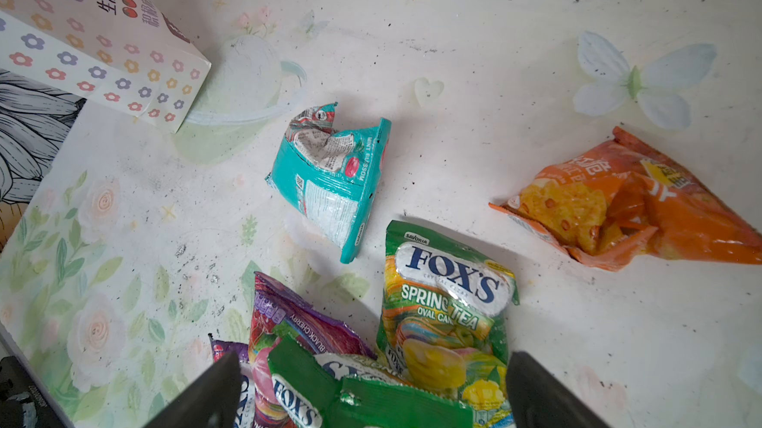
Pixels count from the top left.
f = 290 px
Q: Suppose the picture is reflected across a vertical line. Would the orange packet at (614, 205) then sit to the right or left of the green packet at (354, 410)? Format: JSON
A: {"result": "left"}
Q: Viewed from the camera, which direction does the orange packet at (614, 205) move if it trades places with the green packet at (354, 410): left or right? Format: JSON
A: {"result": "left"}
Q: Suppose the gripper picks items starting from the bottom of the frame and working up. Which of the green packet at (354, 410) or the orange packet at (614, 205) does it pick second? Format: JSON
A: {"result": "the orange packet"}
